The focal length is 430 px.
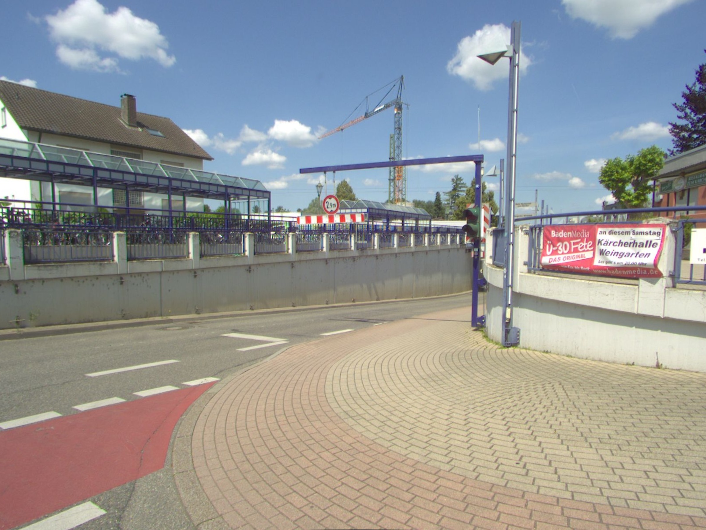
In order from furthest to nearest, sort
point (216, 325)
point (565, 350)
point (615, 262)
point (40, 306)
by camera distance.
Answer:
1. point (216, 325)
2. point (40, 306)
3. point (565, 350)
4. point (615, 262)

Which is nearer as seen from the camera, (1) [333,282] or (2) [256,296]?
(2) [256,296]

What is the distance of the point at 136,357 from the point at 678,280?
8561 mm

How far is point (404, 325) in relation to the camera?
1318 cm

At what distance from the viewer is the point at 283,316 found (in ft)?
54.0

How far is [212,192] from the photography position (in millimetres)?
21730

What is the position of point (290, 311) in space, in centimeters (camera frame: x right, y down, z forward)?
(-268, 190, 1842)

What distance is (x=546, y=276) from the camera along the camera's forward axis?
8.21 metres

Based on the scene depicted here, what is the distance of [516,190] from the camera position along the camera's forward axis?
7729 mm

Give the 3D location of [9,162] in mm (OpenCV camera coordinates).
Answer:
(-9786, -2787, 12508)

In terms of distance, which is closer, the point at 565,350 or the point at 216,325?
the point at 565,350

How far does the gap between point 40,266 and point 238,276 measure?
665cm

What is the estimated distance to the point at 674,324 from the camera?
527 cm

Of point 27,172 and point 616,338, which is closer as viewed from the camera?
point 616,338

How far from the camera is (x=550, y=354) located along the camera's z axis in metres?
6.87

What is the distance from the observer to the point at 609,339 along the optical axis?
5.97 metres

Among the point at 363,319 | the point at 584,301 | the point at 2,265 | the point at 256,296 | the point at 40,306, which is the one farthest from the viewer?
the point at 256,296

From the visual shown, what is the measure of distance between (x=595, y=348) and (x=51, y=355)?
935 cm

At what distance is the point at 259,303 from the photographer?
17.6 m

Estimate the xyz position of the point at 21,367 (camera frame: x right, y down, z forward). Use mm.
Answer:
(-5357, 1597, 7049)

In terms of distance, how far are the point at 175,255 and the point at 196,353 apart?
6.89 m

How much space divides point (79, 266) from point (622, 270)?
40.7 ft

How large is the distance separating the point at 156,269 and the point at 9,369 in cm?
678
